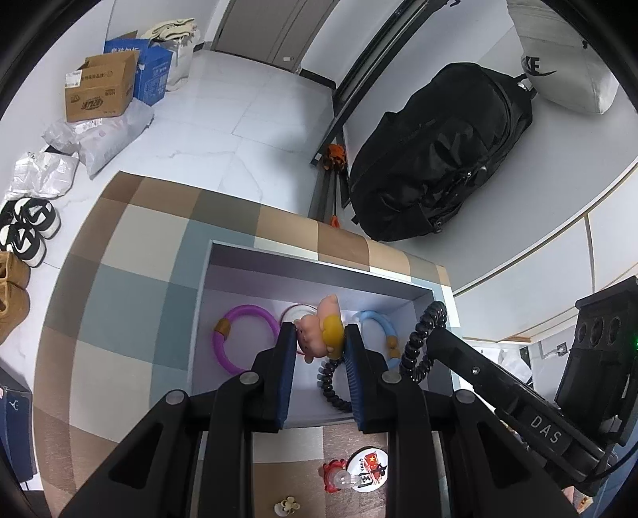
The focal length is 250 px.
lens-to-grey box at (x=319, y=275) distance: 0.166 m
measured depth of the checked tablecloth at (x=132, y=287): 0.142 m
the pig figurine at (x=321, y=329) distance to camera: 0.110 m
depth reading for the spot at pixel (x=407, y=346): 0.152 m
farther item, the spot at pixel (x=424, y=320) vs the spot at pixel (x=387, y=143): The spot at pixel (x=387, y=143)
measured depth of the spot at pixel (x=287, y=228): 0.238 m
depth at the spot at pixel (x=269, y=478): 0.124 m
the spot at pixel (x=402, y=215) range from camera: 0.445 m
